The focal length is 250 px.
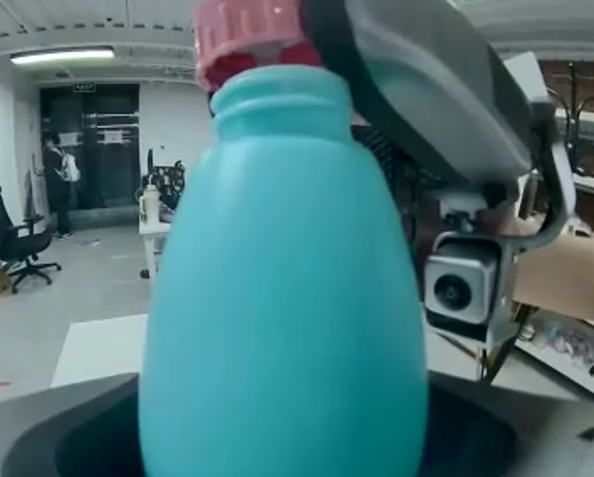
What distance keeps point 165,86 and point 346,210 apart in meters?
5.290

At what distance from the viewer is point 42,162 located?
120.07 inches

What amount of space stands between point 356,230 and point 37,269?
357.2 centimetres

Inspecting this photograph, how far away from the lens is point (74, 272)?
2309 millimetres

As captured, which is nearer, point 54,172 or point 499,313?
point 499,313

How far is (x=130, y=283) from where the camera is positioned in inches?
92.18

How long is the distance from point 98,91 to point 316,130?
5389mm

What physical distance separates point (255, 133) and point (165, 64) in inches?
180.45

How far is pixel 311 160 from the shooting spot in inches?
2.49

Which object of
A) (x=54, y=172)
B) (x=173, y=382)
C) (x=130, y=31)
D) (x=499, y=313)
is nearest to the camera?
(x=173, y=382)

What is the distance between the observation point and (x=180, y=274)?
0.060m

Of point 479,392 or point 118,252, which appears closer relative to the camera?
point 479,392

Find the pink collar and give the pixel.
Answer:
(257,19)

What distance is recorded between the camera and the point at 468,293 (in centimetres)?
10.0

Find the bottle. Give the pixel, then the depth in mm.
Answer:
(282, 355), 53 mm

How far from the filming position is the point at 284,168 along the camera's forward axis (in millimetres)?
62

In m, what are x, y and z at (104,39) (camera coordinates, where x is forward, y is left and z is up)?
(2.146, 2.285, 2.518)

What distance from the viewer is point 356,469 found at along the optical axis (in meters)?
0.050

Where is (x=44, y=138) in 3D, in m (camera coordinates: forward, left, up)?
(2.983, 4.273, 1.803)
